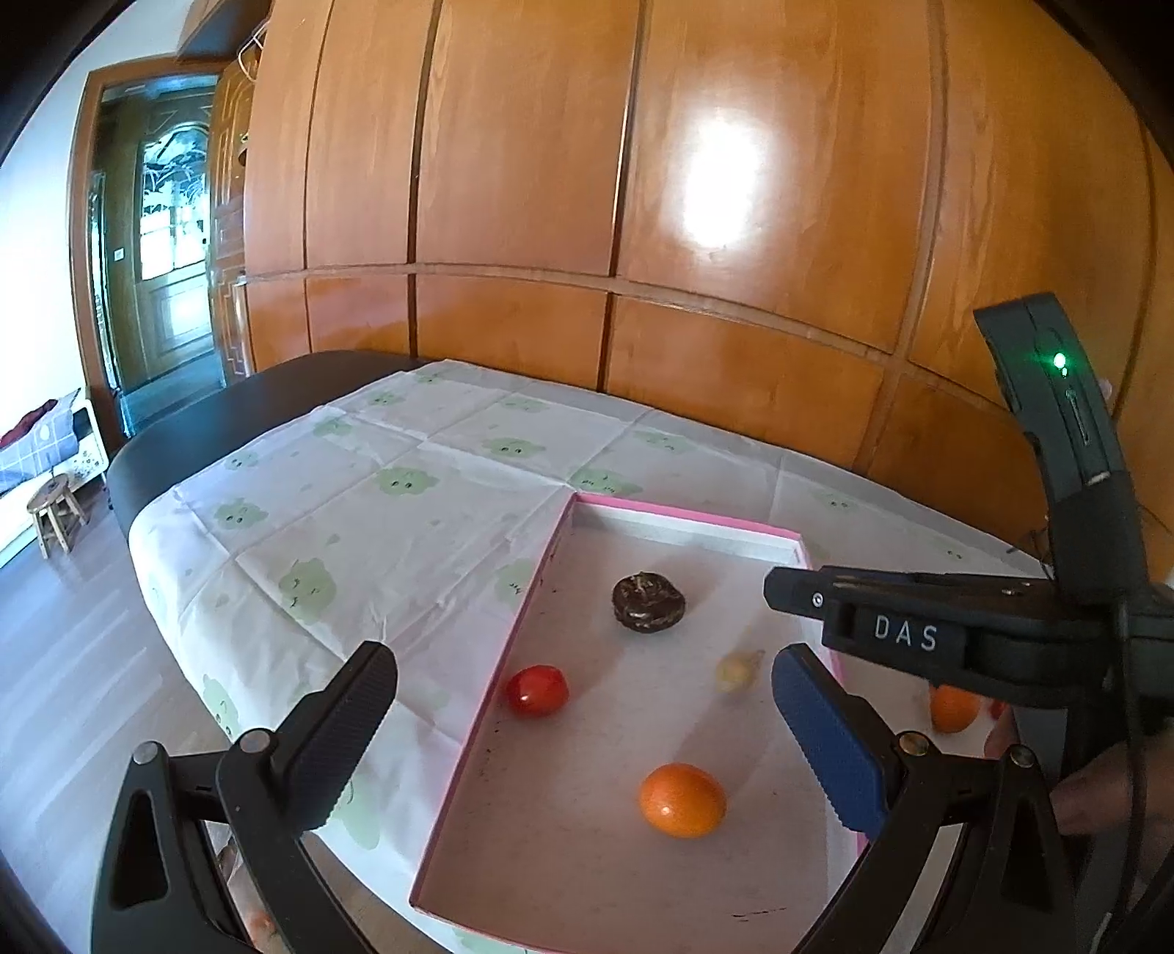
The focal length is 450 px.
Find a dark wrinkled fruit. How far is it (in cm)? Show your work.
Pixel: (646, 601)
Opposite edges: (614, 613), (679, 591)
Size in the image = √((679 - 614)² + (613 - 591)²) = 69 px
True size ≈ 4.3 cm
Distance from the camera = focal length × true size / size in the image = 450 × 4.3 / 69 = 28.0 cm
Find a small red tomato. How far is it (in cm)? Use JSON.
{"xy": [536, 690], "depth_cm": 21.1}
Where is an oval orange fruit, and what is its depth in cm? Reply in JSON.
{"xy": [682, 800], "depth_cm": 15.8}
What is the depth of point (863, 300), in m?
0.418
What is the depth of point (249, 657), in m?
0.219
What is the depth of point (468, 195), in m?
0.557
